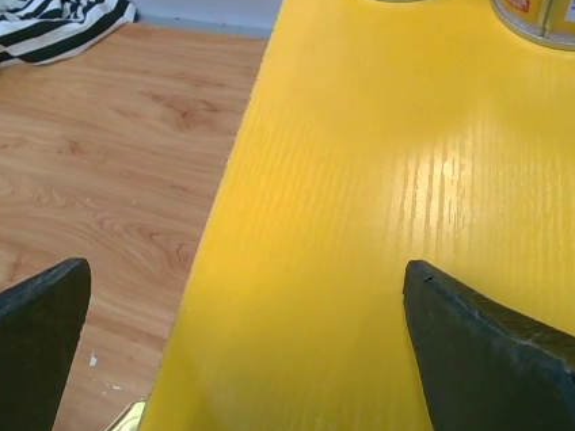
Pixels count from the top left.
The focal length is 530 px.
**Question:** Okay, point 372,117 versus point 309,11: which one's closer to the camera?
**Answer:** point 372,117

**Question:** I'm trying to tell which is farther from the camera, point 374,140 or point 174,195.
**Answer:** point 174,195

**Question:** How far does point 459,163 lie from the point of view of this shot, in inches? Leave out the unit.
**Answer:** 6.9

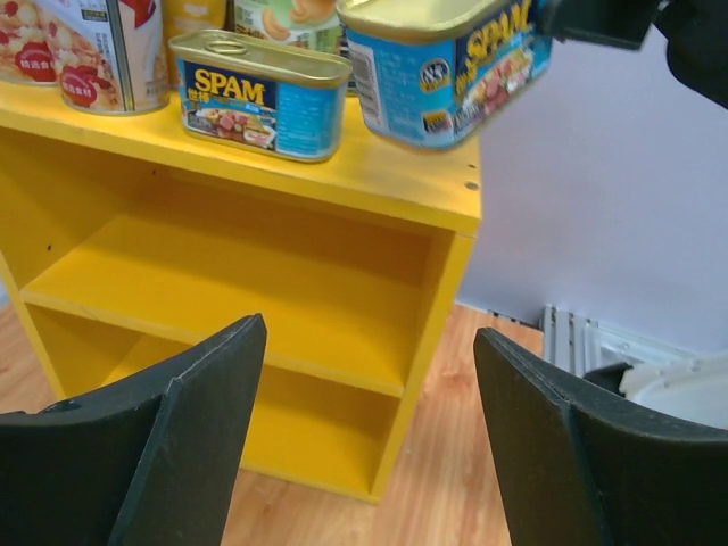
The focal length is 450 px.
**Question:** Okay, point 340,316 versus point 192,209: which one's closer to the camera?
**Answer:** point 340,316

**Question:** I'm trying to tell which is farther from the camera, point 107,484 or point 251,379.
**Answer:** point 251,379

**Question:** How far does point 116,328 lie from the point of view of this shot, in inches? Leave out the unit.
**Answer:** 19.6

